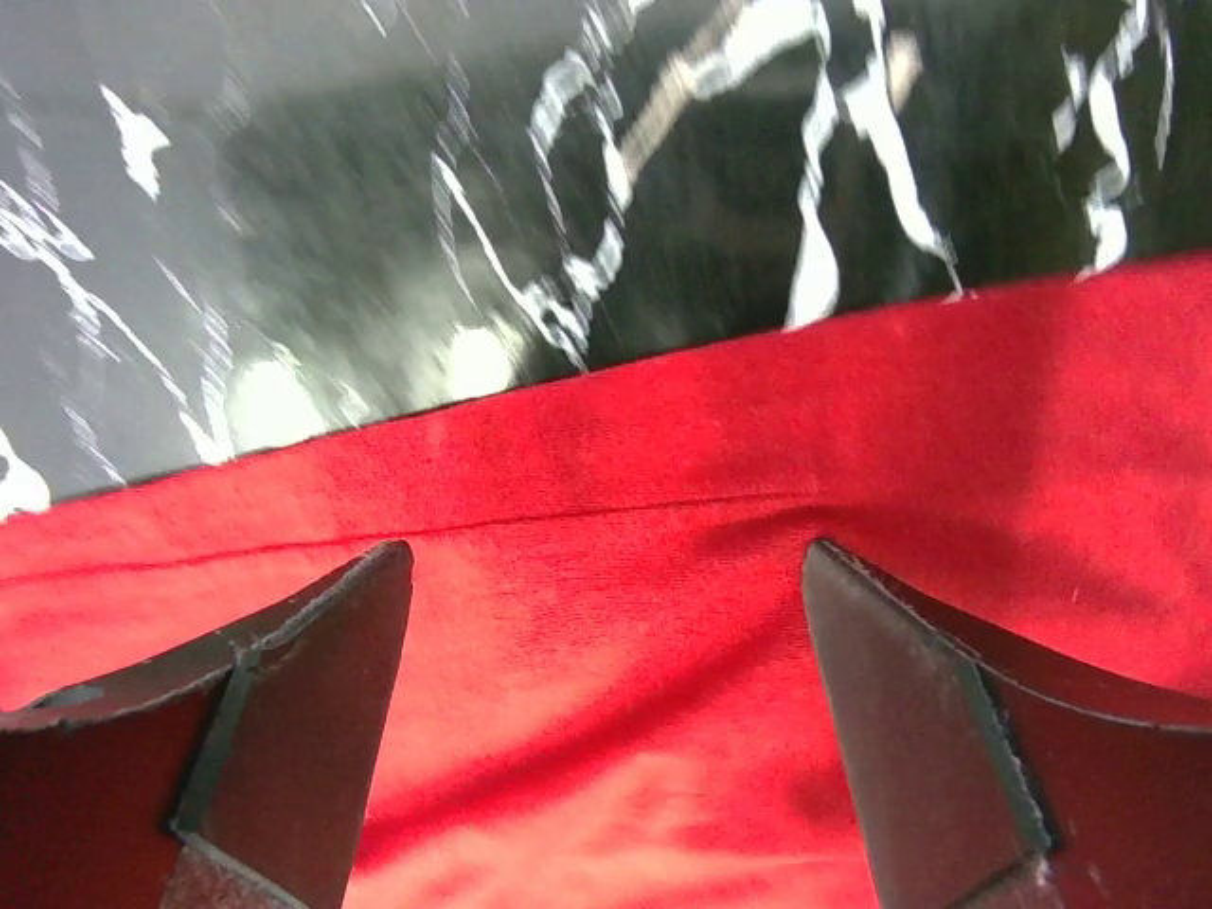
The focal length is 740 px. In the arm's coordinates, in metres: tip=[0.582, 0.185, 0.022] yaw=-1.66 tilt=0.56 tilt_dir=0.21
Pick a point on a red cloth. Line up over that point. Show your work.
Red cloth: at (612, 737)
Where the gripper would land: (612, 542)
Gap right in the picture ~ 0.000 m
Gap up in the picture ~ -0.053 m
Picture right, in the arm's axes = (cos(yaw), sin(yaw)) = (cos(-1.66), sin(-1.66)) = (-0.089, -0.996)
Picture up, in the arm's axes = (-sin(yaw), cos(yaw)) = (0.996, -0.089)
Move = gap right * picture right + gap up * picture up = 0.000 * (-0.089, -0.996) + (-0.053) * (0.996, -0.089) = (-0.053, 0.005) m
Goal = tip + move = (0.582, 0.185) + (-0.053, 0.005) = (0.529, 0.190) m
Length of the move = sqrt((-0.053)**2 + 0.005**2) = 0.053 m
Lined up before moving (within 0.02 m)? 0.053 >= 0.02, so no
